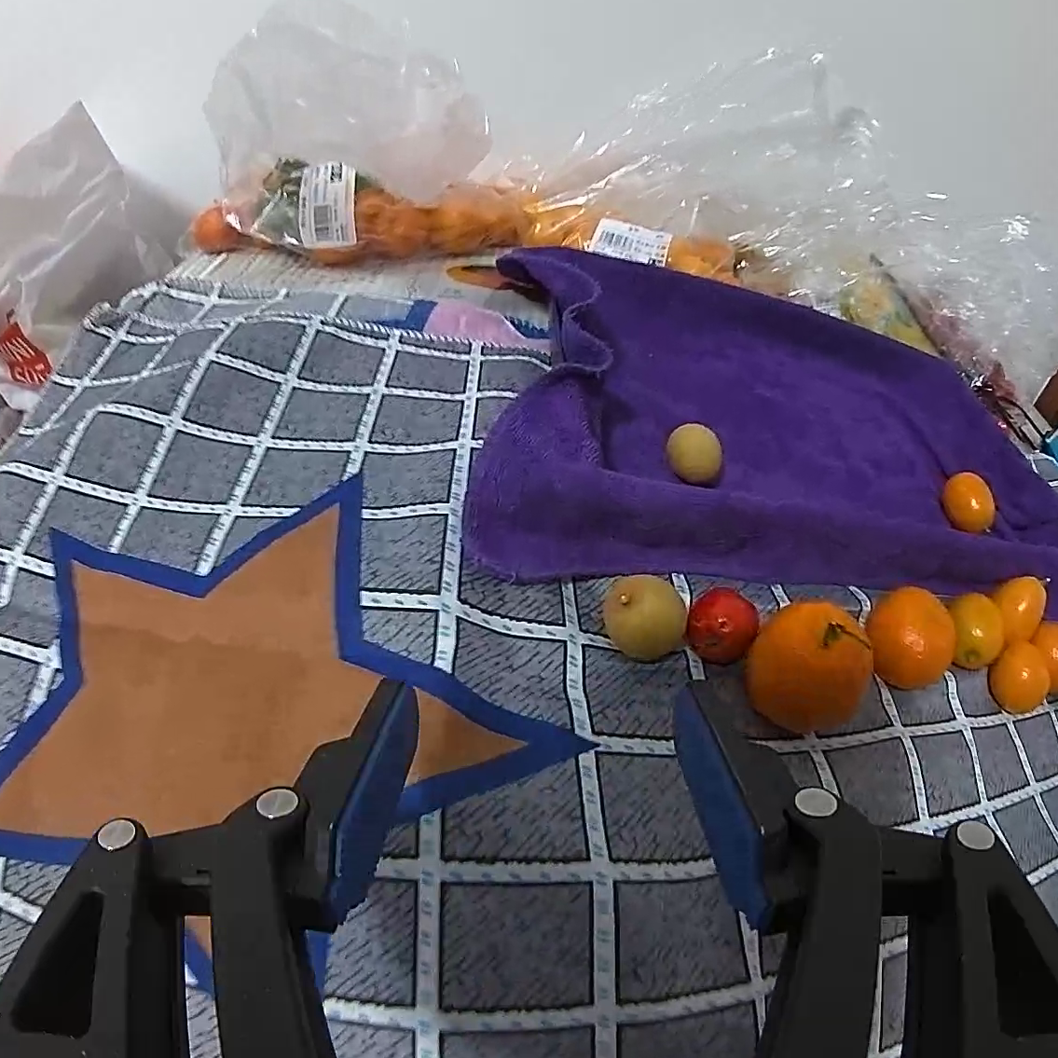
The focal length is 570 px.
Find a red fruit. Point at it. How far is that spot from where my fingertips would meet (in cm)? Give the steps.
Where the fingertips would meet: at (543, 695), depth ≈ 13.1 cm
Red fruit: at (723, 625), depth ≈ 17.7 cm
Forward = object depth - fingertip depth = 17.7 - 13.1 = 4.6 cm
Right of the fingertips ≈ 5.8 cm
Down from the fingertips ≈ -1.0 cm
Straight-line distance = sqrt(forward^2 + right^2 + down^2) = sqrt(4.6^2 + 5.8^2 + (-1.0)^2) = 7.5 cm
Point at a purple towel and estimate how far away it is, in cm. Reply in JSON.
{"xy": [787, 421], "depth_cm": 29.2}
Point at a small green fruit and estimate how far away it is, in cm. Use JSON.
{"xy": [695, 452], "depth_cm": 22.7}
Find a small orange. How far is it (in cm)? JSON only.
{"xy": [968, 500], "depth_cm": 25.3}
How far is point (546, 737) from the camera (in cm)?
15.3
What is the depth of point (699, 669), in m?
0.182
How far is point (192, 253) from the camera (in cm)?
32.0
